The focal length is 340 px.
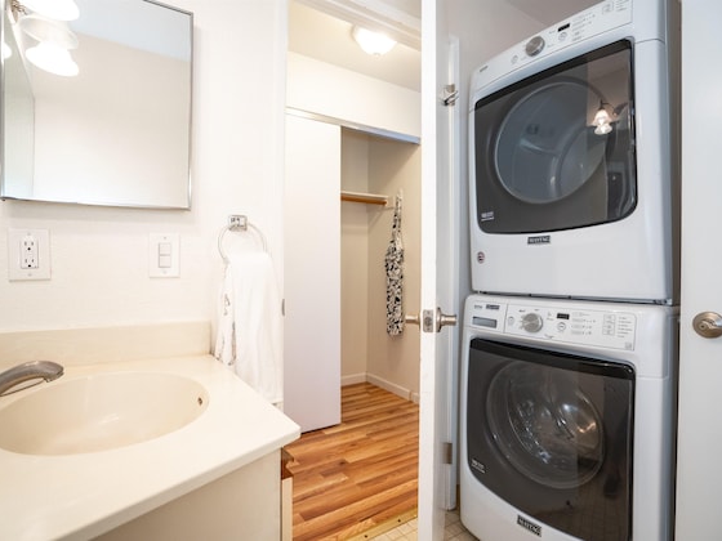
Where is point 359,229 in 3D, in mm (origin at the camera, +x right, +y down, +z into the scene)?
(-28, -385, 3176)

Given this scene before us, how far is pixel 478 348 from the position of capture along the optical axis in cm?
126

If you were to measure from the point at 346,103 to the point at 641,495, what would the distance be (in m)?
2.41

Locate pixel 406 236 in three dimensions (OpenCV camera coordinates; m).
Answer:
(0.37, -0.29, 2.82)

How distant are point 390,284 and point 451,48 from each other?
1.76 meters

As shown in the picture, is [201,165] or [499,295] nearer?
[201,165]

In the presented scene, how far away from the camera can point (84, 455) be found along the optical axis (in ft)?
1.67

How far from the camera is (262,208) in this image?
1220 mm

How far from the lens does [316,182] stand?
226 cm

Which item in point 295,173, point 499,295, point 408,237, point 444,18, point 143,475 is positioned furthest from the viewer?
point 408,237

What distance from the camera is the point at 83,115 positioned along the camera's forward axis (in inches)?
37.3

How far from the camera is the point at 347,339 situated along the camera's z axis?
3130 mm

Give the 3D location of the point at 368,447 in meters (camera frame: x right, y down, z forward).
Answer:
(0.04, 1.09, 2.08)

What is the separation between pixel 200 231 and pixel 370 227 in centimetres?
219

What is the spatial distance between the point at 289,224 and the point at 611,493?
1910mm

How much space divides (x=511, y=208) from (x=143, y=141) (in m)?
1.27

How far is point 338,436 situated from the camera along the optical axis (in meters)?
2.21

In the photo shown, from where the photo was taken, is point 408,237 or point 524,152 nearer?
point 524,152

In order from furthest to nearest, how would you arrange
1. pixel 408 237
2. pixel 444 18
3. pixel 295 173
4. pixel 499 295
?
pixel 408 237, pixel 295 173, pixel 499 295, pixel 444 18

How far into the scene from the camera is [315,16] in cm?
174

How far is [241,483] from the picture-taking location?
59 cm

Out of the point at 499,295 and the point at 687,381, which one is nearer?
the point at 687,381

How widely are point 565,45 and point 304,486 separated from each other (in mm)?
2117
